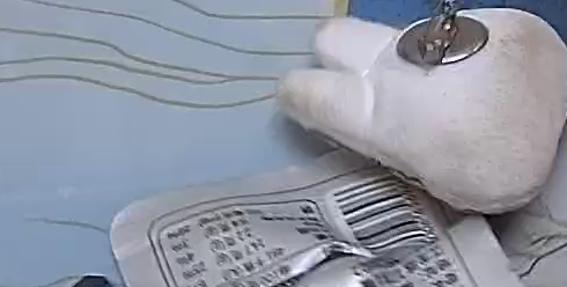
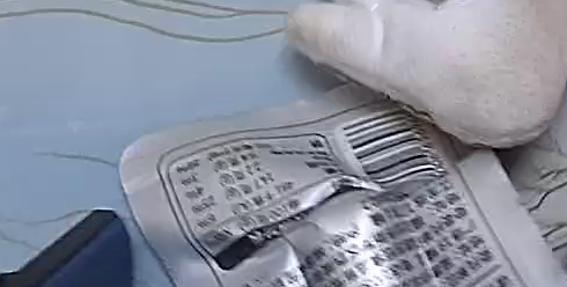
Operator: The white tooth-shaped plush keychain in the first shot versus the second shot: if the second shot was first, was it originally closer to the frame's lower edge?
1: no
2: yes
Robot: 1: no
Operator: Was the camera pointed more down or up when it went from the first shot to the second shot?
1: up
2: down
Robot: 2: down
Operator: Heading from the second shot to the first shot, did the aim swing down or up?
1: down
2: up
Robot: 2: up
